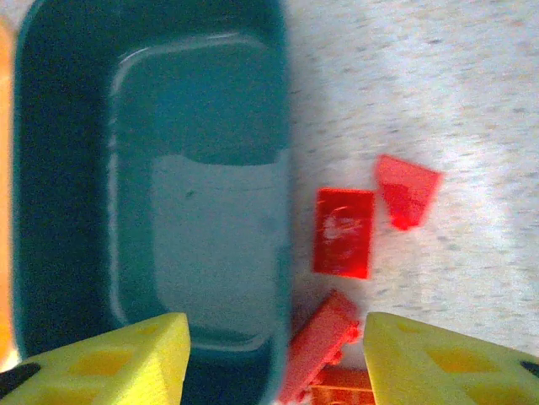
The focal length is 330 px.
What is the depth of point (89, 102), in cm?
22.9
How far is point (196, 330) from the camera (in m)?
0.22
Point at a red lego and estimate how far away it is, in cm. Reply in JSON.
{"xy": [345, 211], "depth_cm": 18.0}
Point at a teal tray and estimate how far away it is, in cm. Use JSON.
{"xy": [152, 152], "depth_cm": 23.6}
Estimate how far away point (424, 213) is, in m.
0.16
